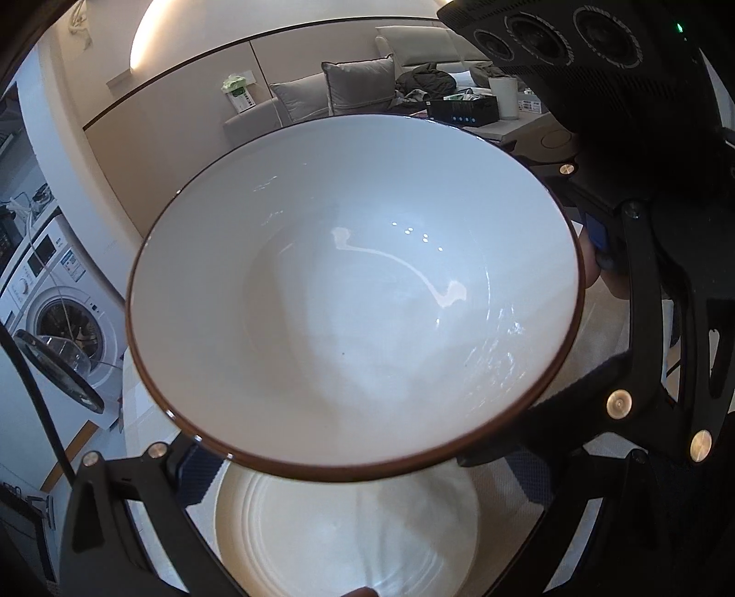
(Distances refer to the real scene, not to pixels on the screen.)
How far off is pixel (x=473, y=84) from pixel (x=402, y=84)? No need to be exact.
About 58 cm.

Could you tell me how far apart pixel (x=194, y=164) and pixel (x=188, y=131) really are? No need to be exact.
Roughly 20 cm in a straight line.

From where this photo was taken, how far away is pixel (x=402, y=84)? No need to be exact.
Roughly 124 cm.

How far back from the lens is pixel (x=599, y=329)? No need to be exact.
About 21 cm from the camera.

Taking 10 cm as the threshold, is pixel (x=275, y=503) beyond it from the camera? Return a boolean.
true

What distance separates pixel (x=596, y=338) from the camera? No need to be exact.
Maybe 21 cm.

